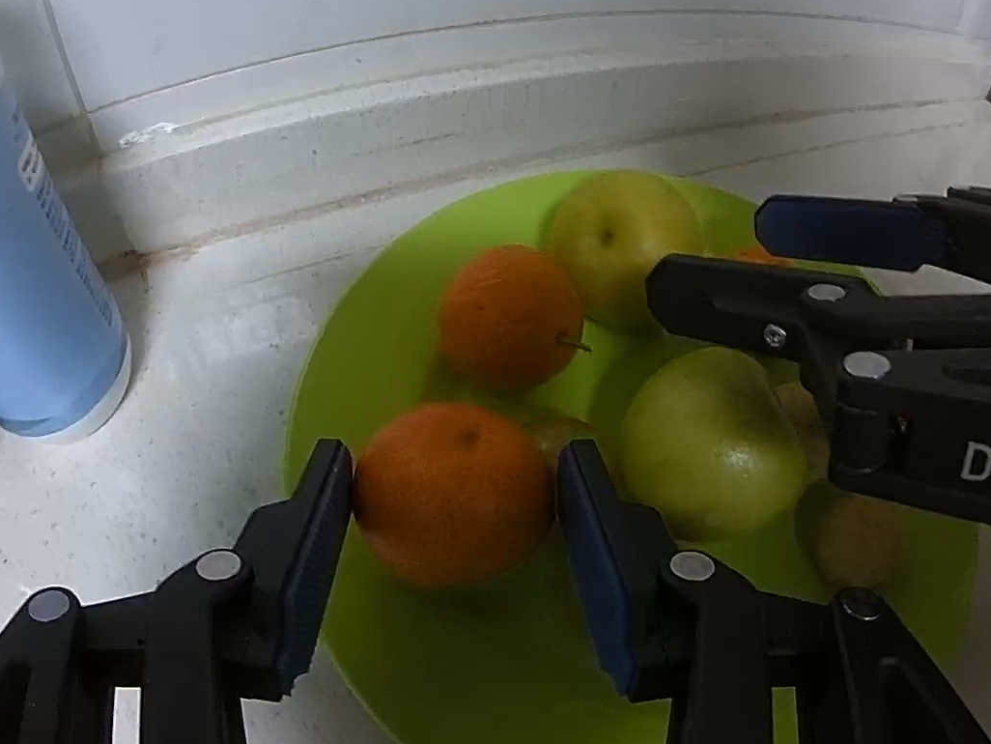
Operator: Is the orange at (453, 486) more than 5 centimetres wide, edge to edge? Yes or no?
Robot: no
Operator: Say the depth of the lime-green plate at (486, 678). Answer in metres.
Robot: 0.117 metres
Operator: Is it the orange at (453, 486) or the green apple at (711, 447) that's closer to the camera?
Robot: the orange
